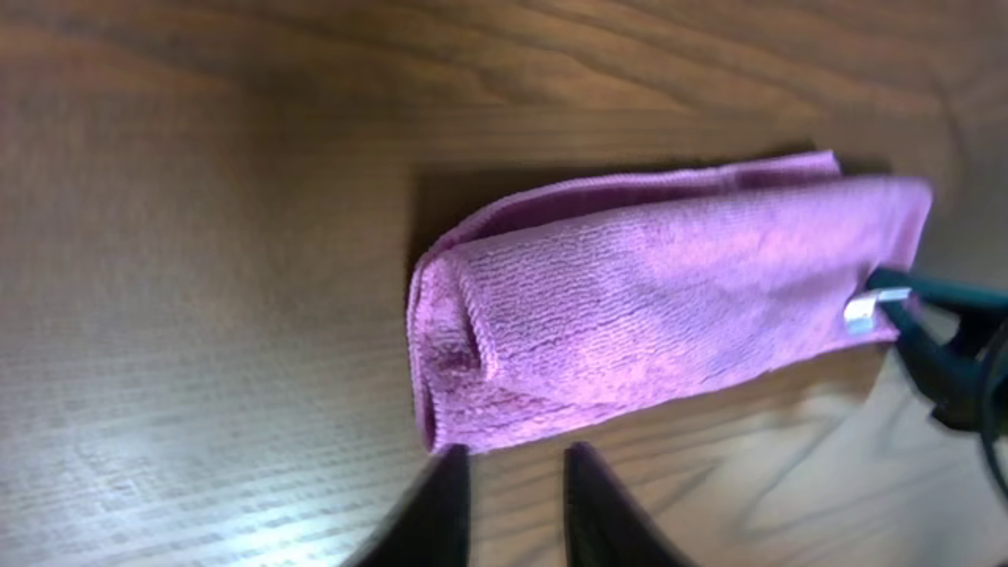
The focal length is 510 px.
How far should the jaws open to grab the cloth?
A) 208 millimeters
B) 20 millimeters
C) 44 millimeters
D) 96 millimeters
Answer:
D) 96 millimeters
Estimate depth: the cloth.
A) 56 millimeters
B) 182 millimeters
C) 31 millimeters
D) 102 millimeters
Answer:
B) 182 millimeters
